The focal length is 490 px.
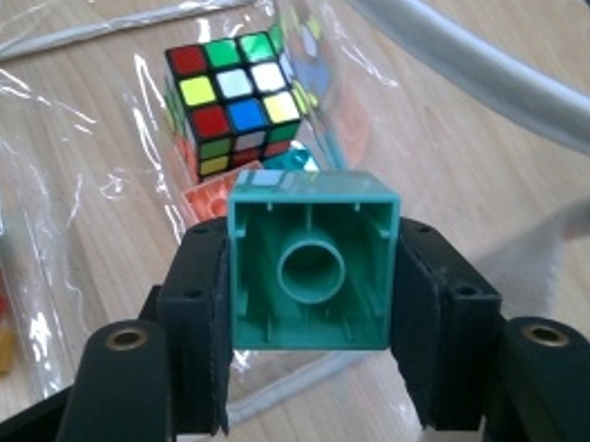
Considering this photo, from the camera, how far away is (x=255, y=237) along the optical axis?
0.099m

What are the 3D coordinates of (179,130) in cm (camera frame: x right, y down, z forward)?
(-6.2, -4.8, 25.6)

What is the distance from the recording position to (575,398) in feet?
0.189

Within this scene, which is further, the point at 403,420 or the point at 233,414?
the point at 403,420

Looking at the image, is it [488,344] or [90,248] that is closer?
[488,344]

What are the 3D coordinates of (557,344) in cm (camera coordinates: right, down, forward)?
(3.6, 1.7, 6.8)

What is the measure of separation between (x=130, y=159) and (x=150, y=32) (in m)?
0.089

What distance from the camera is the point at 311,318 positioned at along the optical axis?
0.099 m

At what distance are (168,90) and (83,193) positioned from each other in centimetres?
7.5

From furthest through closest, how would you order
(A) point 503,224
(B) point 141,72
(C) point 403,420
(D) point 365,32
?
(D) point 365,32 → (A) point 503,224 → (B) point 141,72 → (C) point 403,420

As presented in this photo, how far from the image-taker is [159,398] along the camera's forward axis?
0.182ft

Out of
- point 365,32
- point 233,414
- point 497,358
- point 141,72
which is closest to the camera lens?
point 497,358

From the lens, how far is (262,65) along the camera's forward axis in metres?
0.245

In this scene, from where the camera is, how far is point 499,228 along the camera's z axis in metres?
0.316

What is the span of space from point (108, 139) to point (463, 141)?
0.227 meters

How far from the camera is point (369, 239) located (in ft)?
0.322

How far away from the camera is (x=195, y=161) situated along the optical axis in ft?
0.807

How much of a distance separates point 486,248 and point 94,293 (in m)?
0.233

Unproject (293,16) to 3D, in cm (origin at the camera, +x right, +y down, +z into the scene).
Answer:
(-0.1, -13.9, 33.0)

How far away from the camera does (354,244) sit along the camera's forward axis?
0.103 m

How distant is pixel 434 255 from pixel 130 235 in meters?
0.211

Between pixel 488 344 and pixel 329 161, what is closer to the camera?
pixel 488 344

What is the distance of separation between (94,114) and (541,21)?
1.100 feet
